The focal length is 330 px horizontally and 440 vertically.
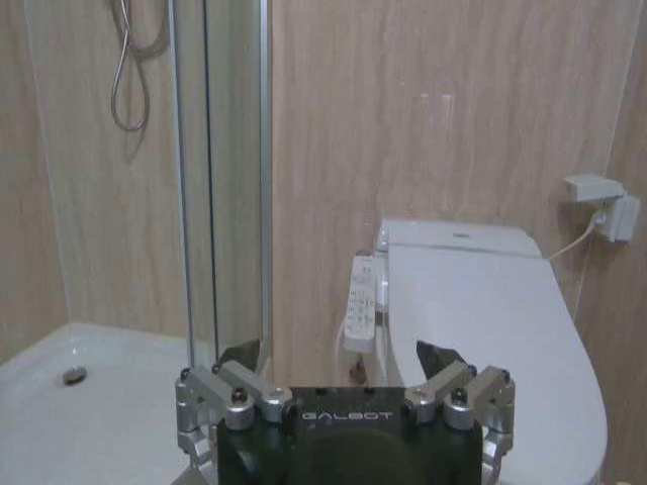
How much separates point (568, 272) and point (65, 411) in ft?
5.669

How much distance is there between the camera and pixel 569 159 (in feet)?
3.359

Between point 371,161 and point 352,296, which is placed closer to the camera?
point 352,296

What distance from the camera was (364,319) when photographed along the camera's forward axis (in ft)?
2.407

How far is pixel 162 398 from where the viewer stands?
1.159 meters

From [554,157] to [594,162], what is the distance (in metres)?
0.120

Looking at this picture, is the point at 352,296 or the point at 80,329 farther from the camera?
the point at 80,329

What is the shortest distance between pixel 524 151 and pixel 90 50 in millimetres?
1518

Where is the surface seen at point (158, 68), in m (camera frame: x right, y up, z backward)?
(-0.603, 0.475, -1.152)

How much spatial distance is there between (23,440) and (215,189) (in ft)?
2.761

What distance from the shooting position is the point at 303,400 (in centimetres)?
15.3

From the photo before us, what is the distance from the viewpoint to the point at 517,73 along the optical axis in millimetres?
989

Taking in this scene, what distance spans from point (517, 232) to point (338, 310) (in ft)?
1.994

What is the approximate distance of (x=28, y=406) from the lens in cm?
109.2

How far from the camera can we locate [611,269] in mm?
983

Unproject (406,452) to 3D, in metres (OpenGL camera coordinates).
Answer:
(0.032, -0.062, -0.132)

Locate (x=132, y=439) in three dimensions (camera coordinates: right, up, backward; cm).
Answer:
(-60.7, -44.7, -100.6)

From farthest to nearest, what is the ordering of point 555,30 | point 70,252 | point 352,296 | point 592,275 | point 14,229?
point 70,252, point 14,229, point 592,275, point 555,30, point 352,296

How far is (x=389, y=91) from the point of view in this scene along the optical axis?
104.5 centimetres

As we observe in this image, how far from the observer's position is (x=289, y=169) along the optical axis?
3.767 feet

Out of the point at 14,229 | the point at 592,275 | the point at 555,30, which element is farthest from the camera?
the point at 14,229

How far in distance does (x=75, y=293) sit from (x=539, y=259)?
1.701 metres

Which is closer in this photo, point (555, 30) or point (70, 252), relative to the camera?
point (555, 30)
